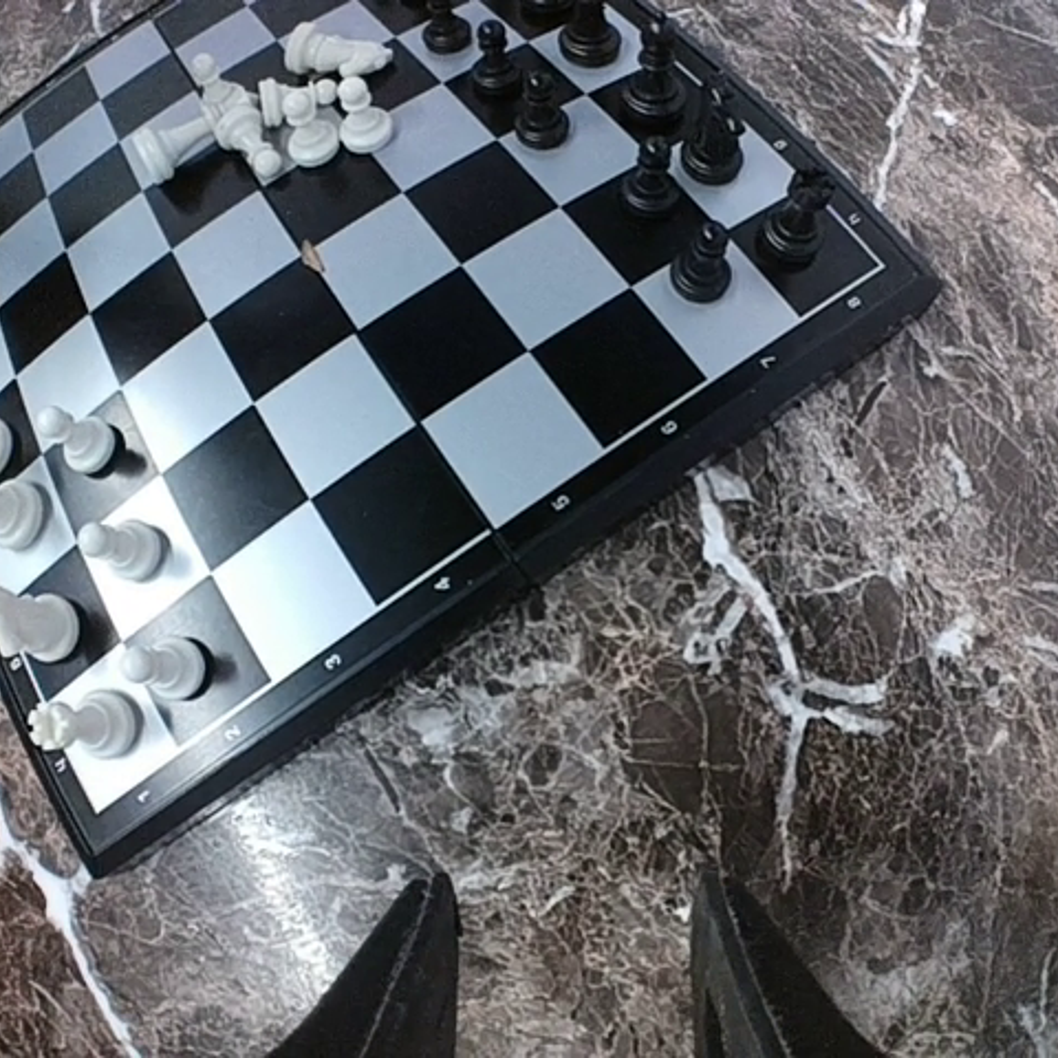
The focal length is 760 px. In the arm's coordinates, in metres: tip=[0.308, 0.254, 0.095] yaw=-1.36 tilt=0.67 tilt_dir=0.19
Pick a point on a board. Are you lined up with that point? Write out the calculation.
Board: pixel (395, 375)
Going straight down, the gripper lands at: (571, 821)
Gap right in the image ≈ -0.043 m
Gap up in the image ≈ 0.108 m
Image right, in the arm's axes = (cos(yaw), sin(yaw)) = (cos(-1.36), sin(-1.36)) = (0.209, -0.978)
Image up, in the arm's axes = (-sin(yaw), cos(yaw)) = (0.978, 0.209)
Move = gap right * image right + gap up * image up = -0.043 * (0.209, -0.978) + 0.108 * (0.978, 0.209) = (0.097, 0.065) m
Target = tip + move = (0.308, 0.254) + (0.097, 0.065) = (0.405, 0.319) m
Distance to move = sqrt(0.097^2 + 0.065^2) = 0.117 m
Lined up (within 0.02 m)? 0.117 >= 0.02, so no
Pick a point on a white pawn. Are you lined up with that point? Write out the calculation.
White pawn: pixel (12, 512)
Going straight down, the gripper lands at: (571, 821)
Gap right in the image ≈ -0.151 m
Gap up in the image ≈ 0.072 m
Image right, in the arm's axes = (cos(yaw), sin(yaw)) = (cos(-1.36), sin(-1.36)) = (0.209, -0.978)
Image up, in the arm's axes = (-sin(yaw), cos(yaw)) = (0.978, 0.209)
Move = gap right * image right + gap up * image up = -0.151 * (0.209, -0.978) + 0.072 * (0.978, 0.209) = (0.039, 0.163) m
Target = tip + move = (0.308, 0.254) + (0.039, 0.163) = (0.347, 0.417) m
Distance to move = sqrt(0.039^2 + 0.163^2) = 0.168 m
Lined up (within 0.02 m)? 0.168 >= 0.02, so no
